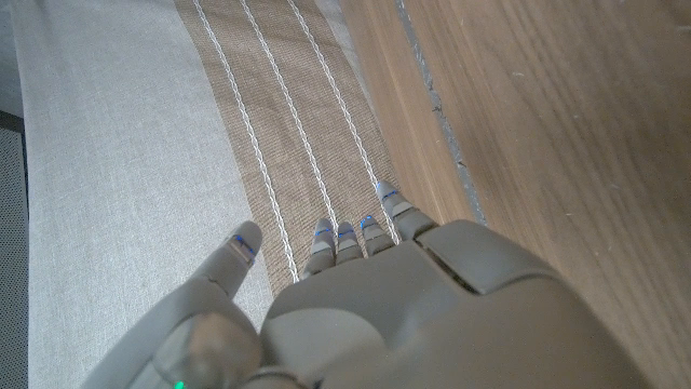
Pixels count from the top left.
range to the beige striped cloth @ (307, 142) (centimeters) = 53.0
